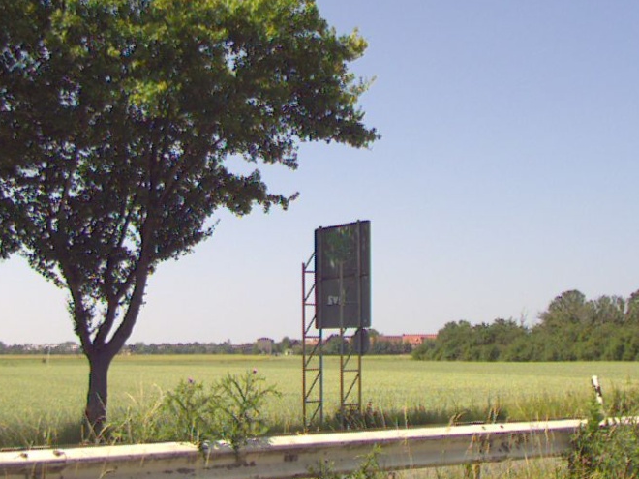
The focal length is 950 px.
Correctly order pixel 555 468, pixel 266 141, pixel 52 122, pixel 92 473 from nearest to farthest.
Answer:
pixel 92 473
pixel 555 468
pixel 52 122
pixel 266 141

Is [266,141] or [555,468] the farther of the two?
[266,141]

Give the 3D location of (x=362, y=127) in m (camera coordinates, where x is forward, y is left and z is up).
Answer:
(21.05, -0.86, 2.31)

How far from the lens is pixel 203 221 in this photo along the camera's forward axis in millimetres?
20667

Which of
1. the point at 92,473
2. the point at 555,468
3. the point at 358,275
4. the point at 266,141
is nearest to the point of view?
the point at 92,473

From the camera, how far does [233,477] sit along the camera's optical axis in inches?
268

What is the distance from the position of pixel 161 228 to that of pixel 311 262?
386 cm

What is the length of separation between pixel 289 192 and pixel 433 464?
1575 cm

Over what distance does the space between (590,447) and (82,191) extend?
13.4 m

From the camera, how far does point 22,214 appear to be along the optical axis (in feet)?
71.9

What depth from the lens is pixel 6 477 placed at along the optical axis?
567 centimetres

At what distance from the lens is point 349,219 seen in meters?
21.5

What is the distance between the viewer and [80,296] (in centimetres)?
1955

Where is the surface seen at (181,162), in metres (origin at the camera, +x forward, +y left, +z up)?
(20.39, 2.99, 1.59)

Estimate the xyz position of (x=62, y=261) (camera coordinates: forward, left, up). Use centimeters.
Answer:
(1950, 539, -42)

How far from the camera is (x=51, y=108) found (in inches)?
652

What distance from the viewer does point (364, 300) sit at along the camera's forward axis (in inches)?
832

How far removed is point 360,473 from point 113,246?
15575mm

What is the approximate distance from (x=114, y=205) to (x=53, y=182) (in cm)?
300

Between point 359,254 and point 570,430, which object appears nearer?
point 570,430

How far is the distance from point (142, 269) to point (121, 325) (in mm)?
2163

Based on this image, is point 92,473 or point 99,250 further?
point 99,250

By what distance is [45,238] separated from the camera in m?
19.6
